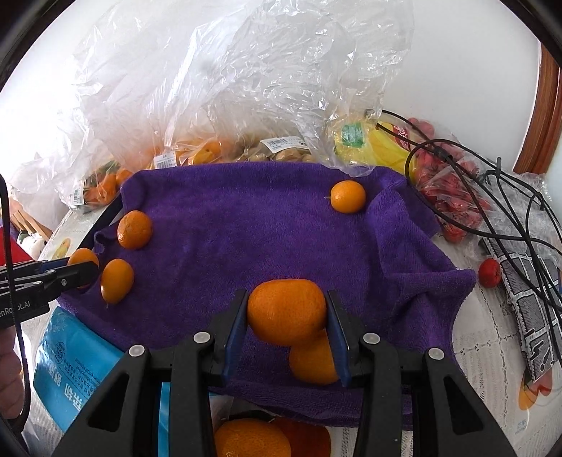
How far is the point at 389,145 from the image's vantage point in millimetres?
223

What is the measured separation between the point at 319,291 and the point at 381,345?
45 mm

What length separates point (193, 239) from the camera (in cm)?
20.6

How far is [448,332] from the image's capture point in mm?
106

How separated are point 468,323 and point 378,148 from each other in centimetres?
19.8

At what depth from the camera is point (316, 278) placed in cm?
16.4

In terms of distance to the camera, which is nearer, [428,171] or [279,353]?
[279,353]

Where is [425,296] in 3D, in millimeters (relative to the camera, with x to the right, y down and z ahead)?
(87, 40, 108)

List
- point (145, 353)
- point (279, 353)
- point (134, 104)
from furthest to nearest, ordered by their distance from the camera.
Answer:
point (134, 104)
point (279, 353)
point (145, 353)

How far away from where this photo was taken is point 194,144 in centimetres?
24.4

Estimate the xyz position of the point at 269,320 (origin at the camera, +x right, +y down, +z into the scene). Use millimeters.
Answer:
(-5, 42, 95)

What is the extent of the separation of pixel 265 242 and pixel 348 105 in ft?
0.513

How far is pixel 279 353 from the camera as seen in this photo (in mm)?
127

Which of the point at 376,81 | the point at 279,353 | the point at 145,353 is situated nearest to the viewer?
the point at 145,353

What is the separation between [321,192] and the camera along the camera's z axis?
8.87 inches

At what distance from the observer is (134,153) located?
256 mm

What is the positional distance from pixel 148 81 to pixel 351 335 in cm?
26.7

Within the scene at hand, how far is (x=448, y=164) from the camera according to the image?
0.187 meters

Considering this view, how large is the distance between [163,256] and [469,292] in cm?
25.4

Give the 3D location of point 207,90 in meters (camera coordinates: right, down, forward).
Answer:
(-0.076, -0.143, 0.187)

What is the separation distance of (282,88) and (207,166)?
0.134 m

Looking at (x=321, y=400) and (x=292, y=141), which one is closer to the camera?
(x=321, y=400)
